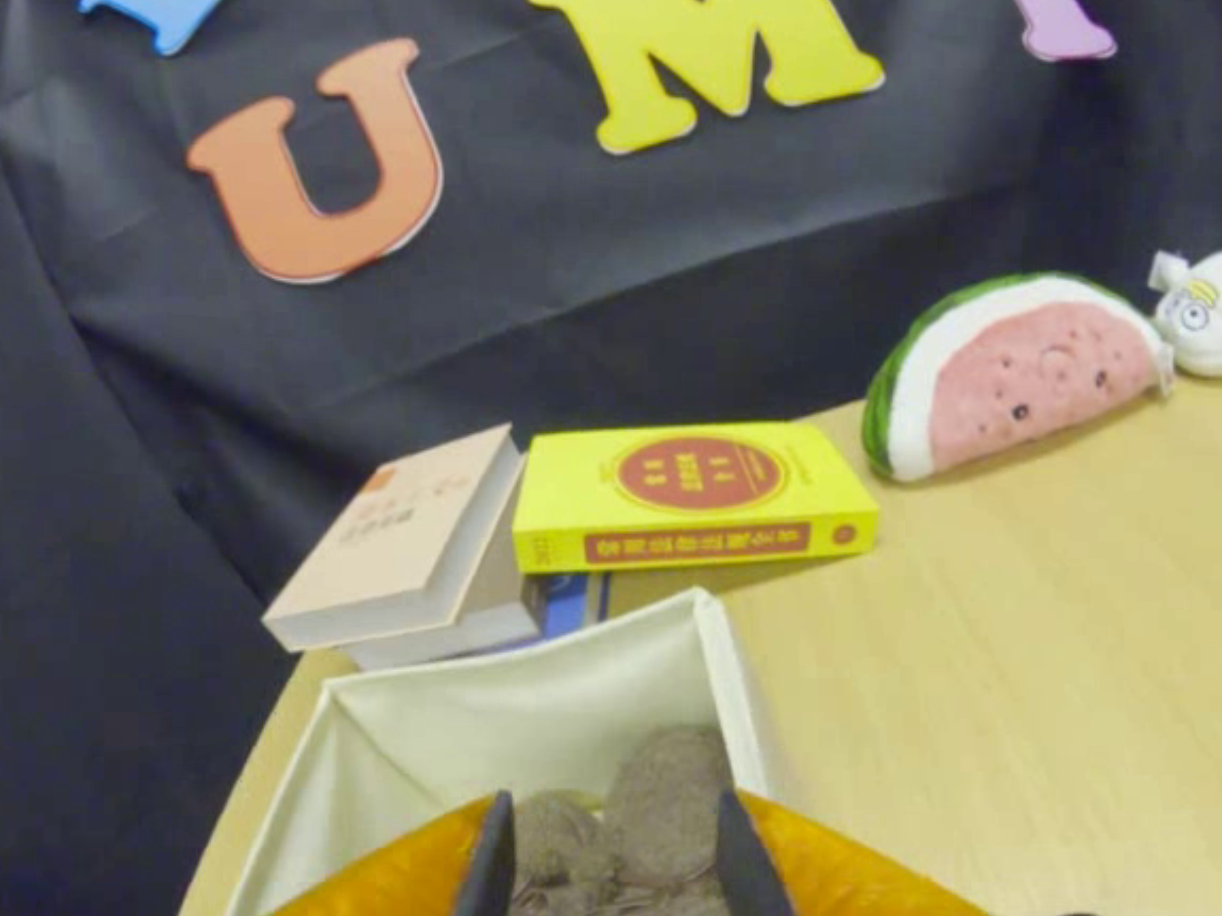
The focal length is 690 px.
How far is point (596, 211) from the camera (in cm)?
70.8
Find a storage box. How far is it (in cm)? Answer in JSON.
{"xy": [523, 721], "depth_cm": 27.4}
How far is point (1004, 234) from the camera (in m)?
0.708
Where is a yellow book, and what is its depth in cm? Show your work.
Location: (732, 494)
Edge pixels: (520, 504), (864, 486)
Size in the image = √((864 − 520)² + (504 − 486)²) = 344 px
True size ≈ 25.9 cm
Distance from the camera = focal length × true size / size in the image = 690 × 25.9 / 344 = 52.0 cm
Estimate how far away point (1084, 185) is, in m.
0.662
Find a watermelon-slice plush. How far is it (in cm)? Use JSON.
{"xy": [1033, 349], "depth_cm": 47.8}
